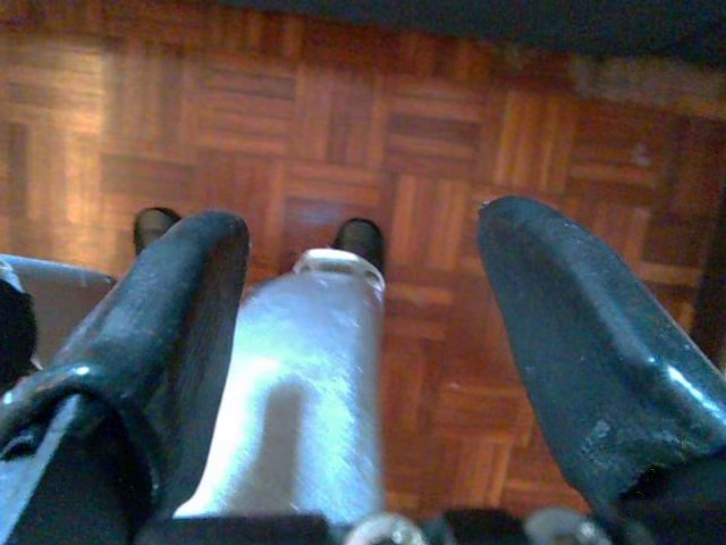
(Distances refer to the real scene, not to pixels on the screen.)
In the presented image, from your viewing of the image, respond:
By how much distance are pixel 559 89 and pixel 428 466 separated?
580 mm

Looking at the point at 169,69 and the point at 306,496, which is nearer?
the point at 306,496

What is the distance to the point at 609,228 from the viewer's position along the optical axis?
640 mm

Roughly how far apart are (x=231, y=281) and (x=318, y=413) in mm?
63

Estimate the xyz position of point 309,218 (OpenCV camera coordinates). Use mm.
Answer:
(-74, -69, 639)

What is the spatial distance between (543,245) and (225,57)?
631mm

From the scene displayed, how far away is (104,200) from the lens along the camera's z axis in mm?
634

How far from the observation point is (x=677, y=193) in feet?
2.07

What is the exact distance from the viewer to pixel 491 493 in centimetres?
71.1

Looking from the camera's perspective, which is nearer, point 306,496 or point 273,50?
point 306,496

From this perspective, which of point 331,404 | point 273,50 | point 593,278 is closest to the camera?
point 593,278

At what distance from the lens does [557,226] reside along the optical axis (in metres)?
0.07

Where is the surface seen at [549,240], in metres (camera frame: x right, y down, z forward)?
(0.030, -0.004, 0.072)

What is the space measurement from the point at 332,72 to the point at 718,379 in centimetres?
61.7

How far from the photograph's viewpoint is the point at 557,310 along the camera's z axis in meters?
0.07

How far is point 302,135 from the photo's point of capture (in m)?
0.62

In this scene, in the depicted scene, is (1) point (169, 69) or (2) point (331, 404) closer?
(2) point (331, 404)

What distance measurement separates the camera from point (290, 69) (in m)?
0.60

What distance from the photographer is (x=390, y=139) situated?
0.62 meters

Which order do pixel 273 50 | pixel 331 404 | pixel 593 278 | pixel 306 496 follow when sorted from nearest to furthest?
1. pixel 593 278
2. pixel 306 496
3. pixel 331 404
4. pixel 273 50

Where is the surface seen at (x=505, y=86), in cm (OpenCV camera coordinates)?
(19.2, -24.2, 60.5)

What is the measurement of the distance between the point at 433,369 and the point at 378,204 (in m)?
0.26

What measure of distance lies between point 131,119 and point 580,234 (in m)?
0.68
